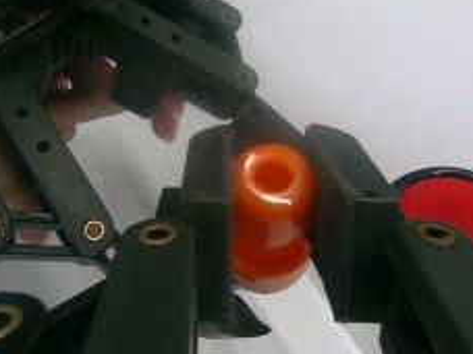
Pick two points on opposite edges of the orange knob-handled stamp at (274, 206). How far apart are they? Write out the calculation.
True span ≈ 3.4 cm
Endpoints: (271, 293), (277, 144)
Span in the image = √((277 − 271)² + (293 − 144)²) = 149 px
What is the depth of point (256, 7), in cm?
38.8
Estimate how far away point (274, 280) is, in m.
0.099
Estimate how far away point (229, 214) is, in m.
0.075
